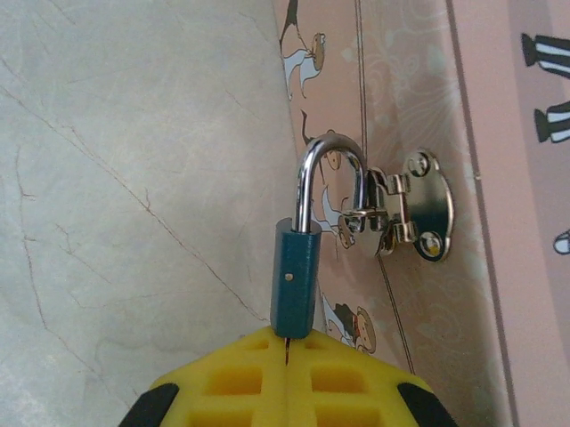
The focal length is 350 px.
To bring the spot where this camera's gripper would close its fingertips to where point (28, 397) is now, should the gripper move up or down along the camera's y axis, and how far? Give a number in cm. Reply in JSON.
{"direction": "down", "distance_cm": 2.4}

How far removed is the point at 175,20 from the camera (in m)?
0.131

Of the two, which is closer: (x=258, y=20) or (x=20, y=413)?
(x=20, y=413)

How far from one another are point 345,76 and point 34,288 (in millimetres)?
118

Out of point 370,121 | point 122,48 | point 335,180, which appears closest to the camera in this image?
point 370,121

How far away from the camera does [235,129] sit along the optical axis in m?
0.136

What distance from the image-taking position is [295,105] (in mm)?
133

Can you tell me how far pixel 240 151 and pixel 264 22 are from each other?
0.179ft

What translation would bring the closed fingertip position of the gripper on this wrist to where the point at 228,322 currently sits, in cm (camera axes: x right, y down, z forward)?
(-2.1, 0.6, 3.9)

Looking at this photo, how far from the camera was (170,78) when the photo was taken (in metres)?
0.130

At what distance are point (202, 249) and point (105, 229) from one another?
0.034 metres

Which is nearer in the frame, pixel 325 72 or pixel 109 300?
pixel 325 72

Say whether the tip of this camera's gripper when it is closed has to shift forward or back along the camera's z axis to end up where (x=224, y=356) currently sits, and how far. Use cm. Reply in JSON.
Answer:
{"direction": "back", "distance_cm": 1.8}

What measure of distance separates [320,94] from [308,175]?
44 millimetres

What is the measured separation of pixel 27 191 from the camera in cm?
11.5

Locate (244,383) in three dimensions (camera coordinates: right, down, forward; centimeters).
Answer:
(-0.8, 3.5, 7.2)

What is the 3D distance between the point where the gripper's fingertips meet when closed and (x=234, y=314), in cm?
4.5

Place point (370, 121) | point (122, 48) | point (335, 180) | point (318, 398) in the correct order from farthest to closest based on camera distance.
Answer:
1. point (122, 48)
2. point (335, 180)
3. point (370, 121)
4. point (318, 398)

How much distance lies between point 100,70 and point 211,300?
0.301ft

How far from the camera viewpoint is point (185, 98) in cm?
13.1

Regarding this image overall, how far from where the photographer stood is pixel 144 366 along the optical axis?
0.123 meters

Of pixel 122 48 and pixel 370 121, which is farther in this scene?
pixel 122 48

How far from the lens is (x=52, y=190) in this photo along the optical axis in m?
0.117

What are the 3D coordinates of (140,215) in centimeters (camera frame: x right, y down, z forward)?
(-5.0, 0.0, 12.5)

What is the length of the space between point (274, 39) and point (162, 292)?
0.109 m

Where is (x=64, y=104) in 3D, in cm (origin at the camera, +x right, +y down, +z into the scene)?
(-7.4, -3.8, 11.9)

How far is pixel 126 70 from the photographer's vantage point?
0.412 ft
